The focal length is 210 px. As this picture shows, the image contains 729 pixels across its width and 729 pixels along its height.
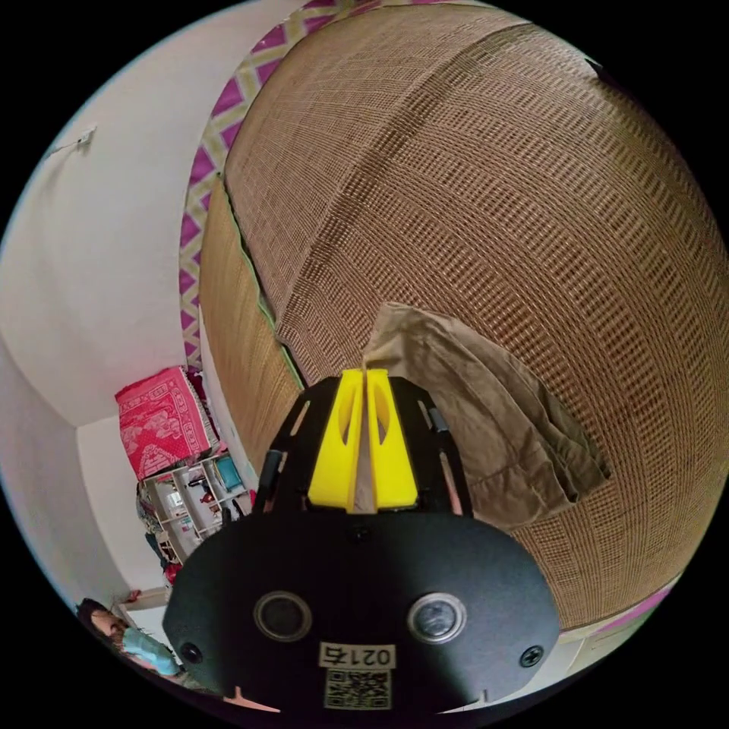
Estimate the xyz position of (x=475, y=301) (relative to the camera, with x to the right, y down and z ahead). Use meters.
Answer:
(0.106, -0.068, 0.185)

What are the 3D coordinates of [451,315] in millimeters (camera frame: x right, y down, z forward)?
(87, -58, 206)

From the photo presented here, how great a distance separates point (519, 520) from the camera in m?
0.177

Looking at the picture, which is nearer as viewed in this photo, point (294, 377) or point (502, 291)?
point (502, 291)

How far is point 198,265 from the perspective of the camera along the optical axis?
46.74 inches

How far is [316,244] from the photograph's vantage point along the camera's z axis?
29.9 cm

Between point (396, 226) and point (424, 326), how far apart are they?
12.7 centimetres

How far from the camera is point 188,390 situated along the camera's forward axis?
1949 millimetres

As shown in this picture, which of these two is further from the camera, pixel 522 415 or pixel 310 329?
pixel 310 329

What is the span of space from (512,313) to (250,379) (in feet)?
2.511

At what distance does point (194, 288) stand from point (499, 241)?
199.3 centimetres

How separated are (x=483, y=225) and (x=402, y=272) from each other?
0.104 metres

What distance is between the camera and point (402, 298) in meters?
0.241

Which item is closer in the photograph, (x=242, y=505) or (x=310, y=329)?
(x=310, y=329)

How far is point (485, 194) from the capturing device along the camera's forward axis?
0.146 m

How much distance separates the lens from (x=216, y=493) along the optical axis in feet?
6.726

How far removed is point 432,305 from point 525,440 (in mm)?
168

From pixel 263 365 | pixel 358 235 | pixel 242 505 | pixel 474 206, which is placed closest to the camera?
pixel 474 206

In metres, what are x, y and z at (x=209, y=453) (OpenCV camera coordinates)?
(-1.838, 0.956, 2.030)

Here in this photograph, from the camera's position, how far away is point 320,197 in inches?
11.58

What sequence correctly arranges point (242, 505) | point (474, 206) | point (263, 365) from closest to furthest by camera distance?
point (474, 206), point (263, 365), point (242, 505)

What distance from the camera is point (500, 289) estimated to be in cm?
16.6

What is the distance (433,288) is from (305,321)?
0.837ft
